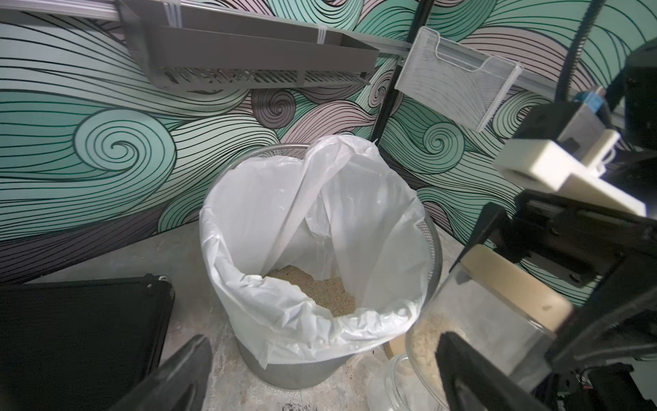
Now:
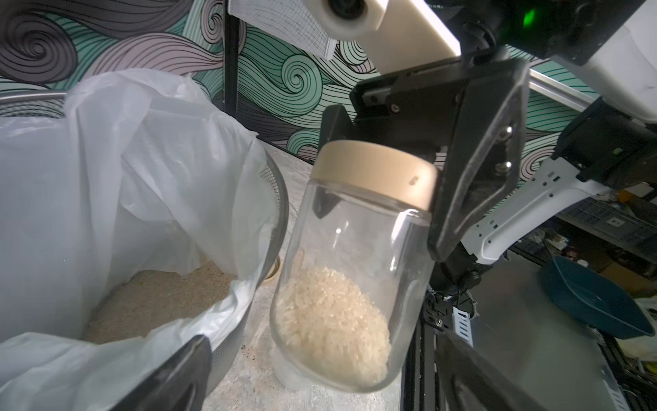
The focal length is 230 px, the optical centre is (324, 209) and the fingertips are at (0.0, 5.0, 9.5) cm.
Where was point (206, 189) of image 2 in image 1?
[360, 222]
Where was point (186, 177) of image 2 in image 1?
[350, 210]
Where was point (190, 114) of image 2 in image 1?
[372, 169]
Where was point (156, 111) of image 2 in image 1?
[351, 163]
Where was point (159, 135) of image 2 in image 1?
[346, 178]
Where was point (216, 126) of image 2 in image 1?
[387, 180]
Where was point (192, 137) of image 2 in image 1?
[366, 184]
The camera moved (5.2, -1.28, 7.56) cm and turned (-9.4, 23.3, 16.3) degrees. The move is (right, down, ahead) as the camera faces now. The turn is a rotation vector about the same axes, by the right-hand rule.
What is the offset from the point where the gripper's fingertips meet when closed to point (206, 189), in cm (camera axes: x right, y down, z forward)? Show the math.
Same point in image 1: (360, 222)
Lens distortion: small
Corrected for the turn = (360, 222) rotated by (9.4, -23.3, -16.3) degrees = (263, 187)
Shift in x = 263 − 206 = 57 px
Pixels from centre = 263 − 324 = -61 px
Depth = (focal length × move right − pixels from centre × move ahead) / shift = (230 × 5.2 − (-61) × 7.56) / 57 = (1196 − (-461.16)) / 57 = 1657.16 / 57 = 29.1 cm
Right of the camera = (x − centre x) × depth / focal length = (206 − 324) × 29.1 / 230 = -14.9 cm
Down from the camera = (y − centre y) × depth / focal length = (189 − 209) × 29.1 / 230 = -2.5 cm
From the fingertips = (right, down, depth) − fingertips = (-14.9, -2.5, 29.1) − (0.0, 5.0, 9.5) = (-14.9, -7.5, 19.6) cm
Would closing now pinch that exact spot? no
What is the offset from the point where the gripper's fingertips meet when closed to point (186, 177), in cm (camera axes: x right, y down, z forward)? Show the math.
Same point in image 1: (350, 210)
Lens distortion: small
Corrected for the turn = (350, 210) rotated by (9.4, -23.3, -16.3) degrees = (249, 177)
Shift in x = 249 − 186 = 63 px
Pixels from centre = 249 − 324 = -75 px
Depth = (focal length × move right − pixels from centre × move ahead) / shift = (230 × 5.2 − (-75) × 7.56) / 63 = (1196 − (-567)) / 63 = 1763 / 63 = 28.0 cm
Right of the camera ≈ -16.8 cm
Down from the camera ≈ -3.7 cm
From the fingertips = (right, down, depth) − fingertips = (-16.8, -3.7, 28.0) − (0.0, 5.0, 9.5) = (-16.8, -8.7, 18.5) cm
Would closing now pinch that exact spot? no
